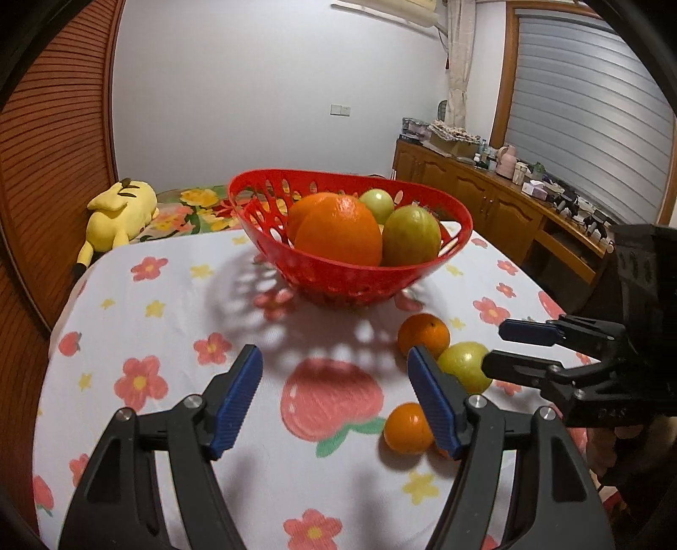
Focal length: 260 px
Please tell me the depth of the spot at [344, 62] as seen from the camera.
1.53 m
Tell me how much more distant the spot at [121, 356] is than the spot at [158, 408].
0.02 m
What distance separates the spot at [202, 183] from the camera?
1.82 m
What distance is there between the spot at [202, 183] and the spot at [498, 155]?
2.28 m
